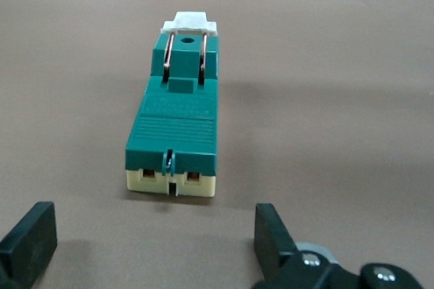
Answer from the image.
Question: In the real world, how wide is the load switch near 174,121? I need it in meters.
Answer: About 0.043 m

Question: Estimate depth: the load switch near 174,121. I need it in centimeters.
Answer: About 17.5 cm

